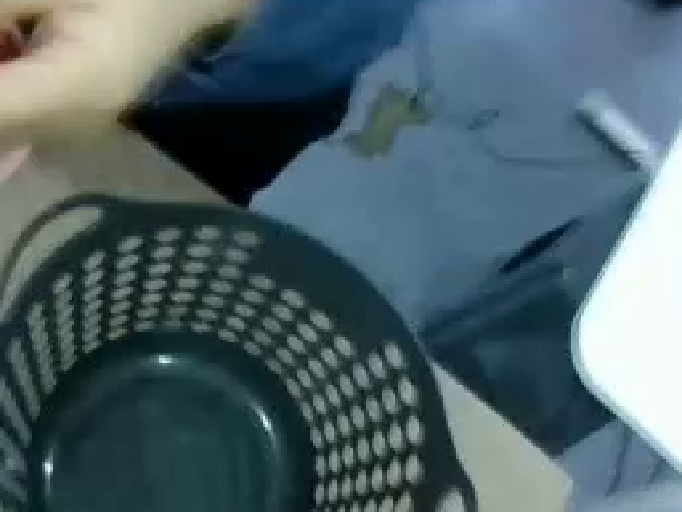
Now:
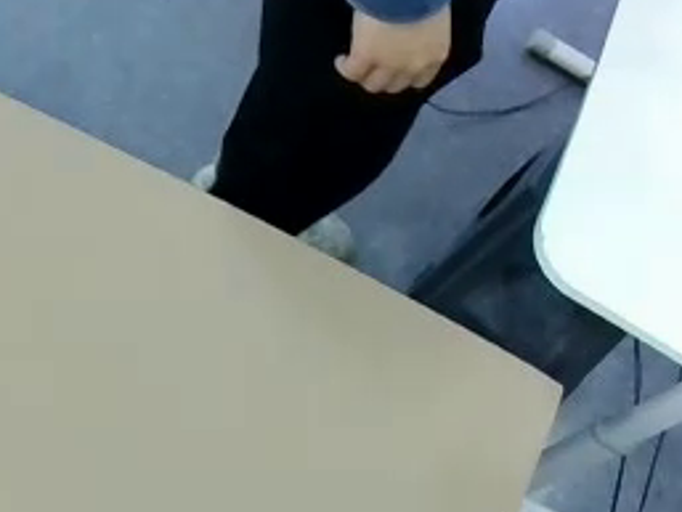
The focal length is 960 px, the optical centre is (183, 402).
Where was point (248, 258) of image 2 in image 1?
hidden
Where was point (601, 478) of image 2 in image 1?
out of view
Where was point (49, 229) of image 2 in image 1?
hidden
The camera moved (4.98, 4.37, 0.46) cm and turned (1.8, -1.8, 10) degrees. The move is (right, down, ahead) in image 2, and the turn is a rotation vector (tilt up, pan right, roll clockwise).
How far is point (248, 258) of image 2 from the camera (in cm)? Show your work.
Same point in image 1: hidden, so can't triangulate
Depth by eye ≈ 73.2 cm
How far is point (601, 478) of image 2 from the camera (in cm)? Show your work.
Same point in image 1: out of view, so can't triangulate
Depth by eye ≈ 169.0 cm
